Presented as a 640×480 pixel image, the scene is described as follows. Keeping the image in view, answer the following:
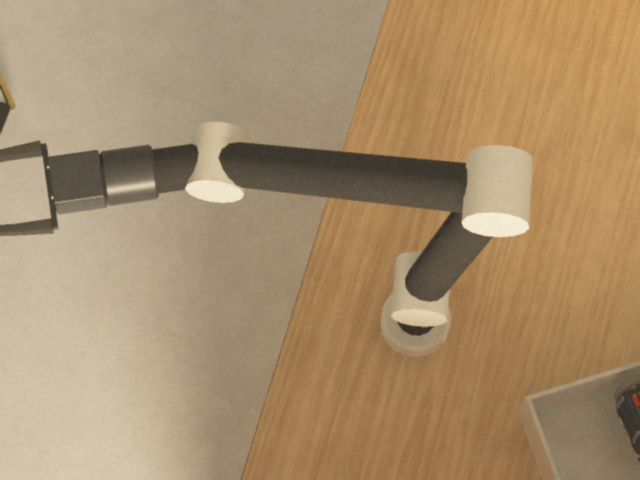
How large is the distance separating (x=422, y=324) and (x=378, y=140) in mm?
309

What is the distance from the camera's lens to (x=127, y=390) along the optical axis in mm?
2690

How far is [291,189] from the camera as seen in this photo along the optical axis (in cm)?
172.5

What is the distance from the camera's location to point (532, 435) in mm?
1938

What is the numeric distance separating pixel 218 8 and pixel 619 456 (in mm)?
1296

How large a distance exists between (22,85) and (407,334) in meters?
1.161

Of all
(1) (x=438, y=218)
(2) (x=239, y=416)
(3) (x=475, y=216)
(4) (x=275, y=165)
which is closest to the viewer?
(3) (x=475, y=216)

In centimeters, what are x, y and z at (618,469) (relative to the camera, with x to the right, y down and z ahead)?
(35.6, 27.4, 195.6)

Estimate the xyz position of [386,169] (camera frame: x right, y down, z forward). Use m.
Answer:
(0.067, -0.071, 1.638)

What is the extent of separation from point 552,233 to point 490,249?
82 mm

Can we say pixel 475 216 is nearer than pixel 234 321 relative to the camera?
Yes

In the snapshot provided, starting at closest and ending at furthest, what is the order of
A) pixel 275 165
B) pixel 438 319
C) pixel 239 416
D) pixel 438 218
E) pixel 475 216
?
pixel 475 216, pixel 275 165, pixel 438 319, pixel 438 218, pixel 239 416

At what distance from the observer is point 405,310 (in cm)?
185.4

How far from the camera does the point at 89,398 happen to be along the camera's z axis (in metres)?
2.686

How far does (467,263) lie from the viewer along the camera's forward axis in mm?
1723

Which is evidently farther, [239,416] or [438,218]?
[239,416]

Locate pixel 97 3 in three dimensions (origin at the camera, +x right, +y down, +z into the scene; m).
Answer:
(-0.398, -0.423, 2.931)

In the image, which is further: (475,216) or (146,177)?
(146,177)

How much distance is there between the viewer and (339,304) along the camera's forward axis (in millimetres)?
2029

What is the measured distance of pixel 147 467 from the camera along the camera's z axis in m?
2.647

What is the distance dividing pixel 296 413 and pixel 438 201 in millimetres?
477

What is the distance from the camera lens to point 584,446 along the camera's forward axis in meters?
1.965

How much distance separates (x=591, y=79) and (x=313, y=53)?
2.809ft
